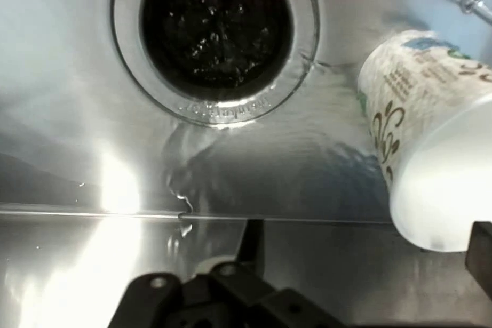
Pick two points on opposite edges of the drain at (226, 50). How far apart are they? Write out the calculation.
Physical size ~ 8.7 cm
Edges: (146, 50), (288, 50)
Size in pixels = 288 - 146 = 142 px
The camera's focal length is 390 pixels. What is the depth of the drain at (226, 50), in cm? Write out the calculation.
Depth = focal length * physical size / size in pixels = 390 * 8.7 / 142 = 23.9 cm
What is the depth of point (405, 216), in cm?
17.5
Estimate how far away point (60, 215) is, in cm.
28.3
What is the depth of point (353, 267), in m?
0.308
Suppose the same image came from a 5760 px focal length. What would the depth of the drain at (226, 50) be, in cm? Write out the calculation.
Depth = focal length * physical size / size in pixels = 5760 * 8.7 / 142 = 352.9 cm
